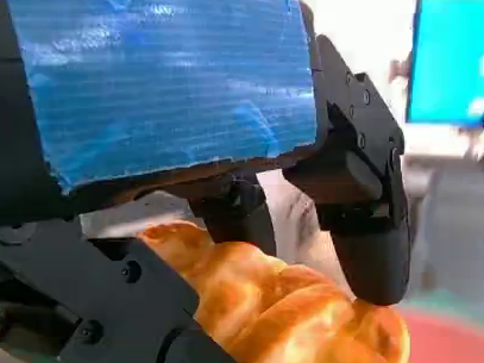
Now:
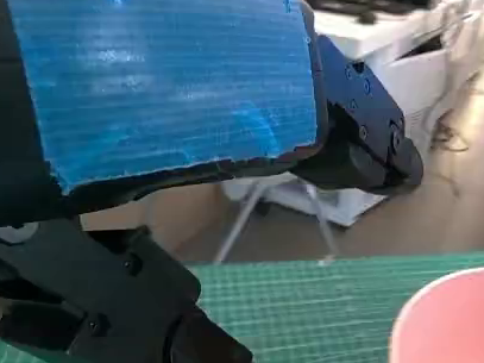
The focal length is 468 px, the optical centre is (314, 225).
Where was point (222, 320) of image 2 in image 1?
out of view
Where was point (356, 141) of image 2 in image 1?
moved
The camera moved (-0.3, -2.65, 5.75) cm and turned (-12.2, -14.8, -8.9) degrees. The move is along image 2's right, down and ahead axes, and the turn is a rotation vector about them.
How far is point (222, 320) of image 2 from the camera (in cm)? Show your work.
Match in image 1: out of view, so can't triangulate
Estimated depth ≈ 36.2 cm
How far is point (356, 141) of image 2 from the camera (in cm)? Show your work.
Match in image 1: it moved, so can't triangulate
Estimated depth ≈ 12.2 cm
